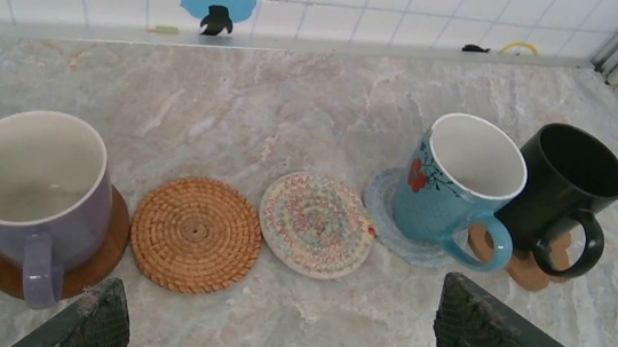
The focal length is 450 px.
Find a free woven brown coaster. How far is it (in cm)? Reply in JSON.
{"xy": [195, 231], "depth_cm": 37.4}
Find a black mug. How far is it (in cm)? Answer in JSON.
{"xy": [559, 194], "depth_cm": 36.6}
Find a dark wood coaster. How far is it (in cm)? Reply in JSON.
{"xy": [5, 274], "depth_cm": 31.4}
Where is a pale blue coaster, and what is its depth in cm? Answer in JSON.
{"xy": [421, 254], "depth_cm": 40.3}
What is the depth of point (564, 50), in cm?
71.4
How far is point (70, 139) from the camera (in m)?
0.313
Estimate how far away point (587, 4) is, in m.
0.642
